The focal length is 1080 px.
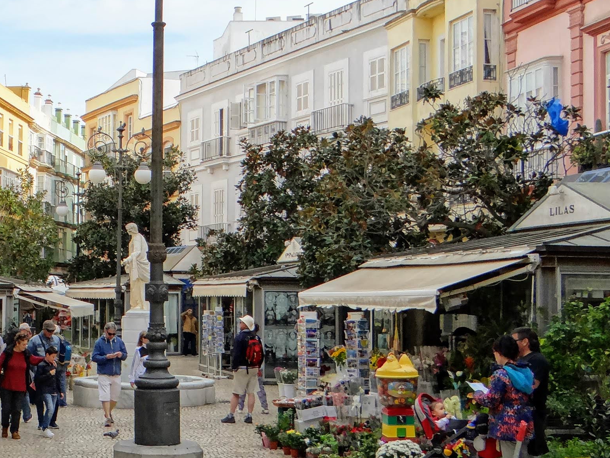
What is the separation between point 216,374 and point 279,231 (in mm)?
4314

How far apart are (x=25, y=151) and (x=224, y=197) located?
2626 centimetres

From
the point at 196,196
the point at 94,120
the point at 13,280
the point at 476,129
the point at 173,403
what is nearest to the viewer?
the point at 173,403

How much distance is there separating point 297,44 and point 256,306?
1414 centimetres

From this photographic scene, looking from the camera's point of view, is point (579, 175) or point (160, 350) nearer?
point (160, 350)

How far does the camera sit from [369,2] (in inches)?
1316

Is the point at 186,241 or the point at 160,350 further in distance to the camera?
the point at 186,241

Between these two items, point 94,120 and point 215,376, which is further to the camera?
point 94,120

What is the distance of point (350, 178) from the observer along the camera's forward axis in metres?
21.4

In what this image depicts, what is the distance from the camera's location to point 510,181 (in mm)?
18309

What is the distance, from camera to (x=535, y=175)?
19.0 m

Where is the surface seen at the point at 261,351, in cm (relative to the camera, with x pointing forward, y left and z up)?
(1809, 73, -205)

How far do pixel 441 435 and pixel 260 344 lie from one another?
8048mm

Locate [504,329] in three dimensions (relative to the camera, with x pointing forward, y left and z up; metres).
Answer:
(13.59, -2.51, -1.27)

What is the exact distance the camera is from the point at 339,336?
24.7 m

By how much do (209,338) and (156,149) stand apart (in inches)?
664

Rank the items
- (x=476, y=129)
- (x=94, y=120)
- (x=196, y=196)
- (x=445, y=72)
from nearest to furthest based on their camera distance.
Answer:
(x=476, y=129) < (x=445, y=72) < (x=196, y=196) < (x=94, y=120)

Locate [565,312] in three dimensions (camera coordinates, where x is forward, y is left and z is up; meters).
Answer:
(11.96, -2.88, -0.92)

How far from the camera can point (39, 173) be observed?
6906 cm

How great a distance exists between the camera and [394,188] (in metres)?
19.9

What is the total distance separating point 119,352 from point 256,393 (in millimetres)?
6734

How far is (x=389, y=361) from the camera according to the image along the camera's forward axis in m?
12.5

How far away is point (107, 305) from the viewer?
41051 millimetres
